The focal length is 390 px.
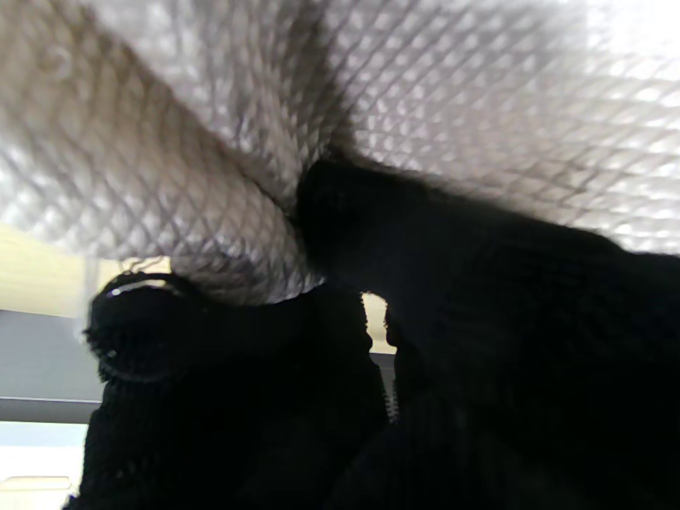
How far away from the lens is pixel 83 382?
0.47 meters

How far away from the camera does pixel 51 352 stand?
1.554ft

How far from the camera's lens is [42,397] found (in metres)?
0.45

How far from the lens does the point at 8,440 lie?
16.24 inches

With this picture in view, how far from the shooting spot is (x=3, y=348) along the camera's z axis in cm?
45.9

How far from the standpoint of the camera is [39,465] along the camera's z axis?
0.43 meters

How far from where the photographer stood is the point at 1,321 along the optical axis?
46.7cm

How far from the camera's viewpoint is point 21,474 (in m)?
0.42
